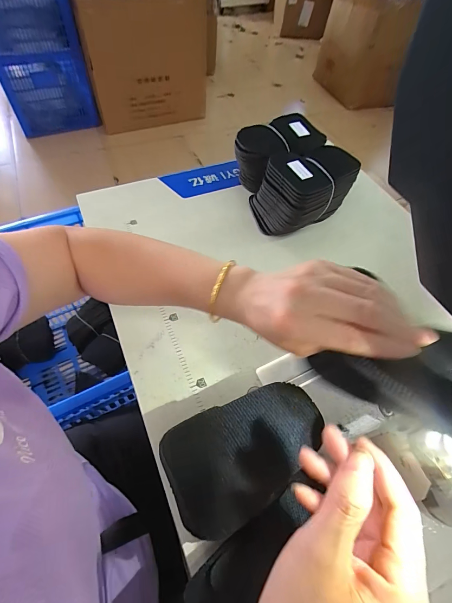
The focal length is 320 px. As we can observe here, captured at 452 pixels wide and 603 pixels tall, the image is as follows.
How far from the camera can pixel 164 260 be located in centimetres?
31.3

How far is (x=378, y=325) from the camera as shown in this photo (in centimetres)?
21.1

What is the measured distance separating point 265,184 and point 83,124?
6.217ft

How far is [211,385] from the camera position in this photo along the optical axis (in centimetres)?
38.0

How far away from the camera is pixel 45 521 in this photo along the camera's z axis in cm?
18.7

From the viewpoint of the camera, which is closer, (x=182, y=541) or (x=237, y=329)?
(x=182, y=541)

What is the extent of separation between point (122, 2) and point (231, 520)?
1.785 meters

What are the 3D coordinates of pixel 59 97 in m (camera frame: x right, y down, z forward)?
(-0.925, -1.133, 1.772)

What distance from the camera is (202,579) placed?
248mm

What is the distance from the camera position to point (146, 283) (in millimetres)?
321

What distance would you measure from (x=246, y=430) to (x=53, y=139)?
219.9 cm

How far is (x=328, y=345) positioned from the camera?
8.53 inches

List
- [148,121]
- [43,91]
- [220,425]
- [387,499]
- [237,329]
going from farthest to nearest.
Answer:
[148,121]
[43,91]
[237,329]
[220,425]
[387,499]

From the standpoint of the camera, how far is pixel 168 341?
40.9 centimetres

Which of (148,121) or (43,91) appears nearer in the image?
(43,91)

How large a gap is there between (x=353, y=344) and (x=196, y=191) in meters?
0.458

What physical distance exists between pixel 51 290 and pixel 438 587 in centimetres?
43.9

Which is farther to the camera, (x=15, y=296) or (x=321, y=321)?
(x=15, y=296)

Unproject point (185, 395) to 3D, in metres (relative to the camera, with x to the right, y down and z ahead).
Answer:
(-0.047, 0.109, 0.372)

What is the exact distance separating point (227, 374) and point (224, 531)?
16.4 cm

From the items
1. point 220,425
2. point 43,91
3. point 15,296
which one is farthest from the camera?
point 43,91

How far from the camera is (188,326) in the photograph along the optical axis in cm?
42.2

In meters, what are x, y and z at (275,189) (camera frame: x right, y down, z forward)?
(0.074, -0.168, 0.478)
